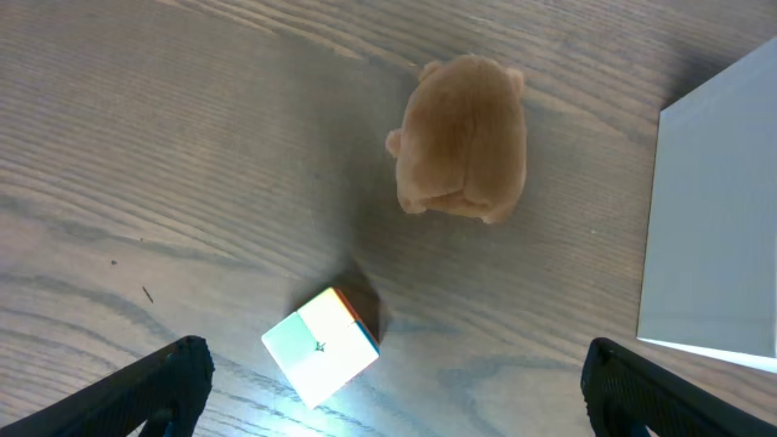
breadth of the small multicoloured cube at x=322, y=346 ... 5.1cm
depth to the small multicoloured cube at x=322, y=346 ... 22.4cm
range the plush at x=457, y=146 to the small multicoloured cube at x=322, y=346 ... 13.8cm
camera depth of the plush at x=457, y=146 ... 22.9cm
